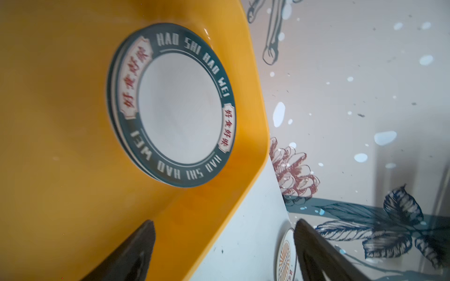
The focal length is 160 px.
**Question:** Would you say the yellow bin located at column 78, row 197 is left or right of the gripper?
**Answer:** left

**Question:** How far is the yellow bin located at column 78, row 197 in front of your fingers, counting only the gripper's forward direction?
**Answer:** 4.0 cm

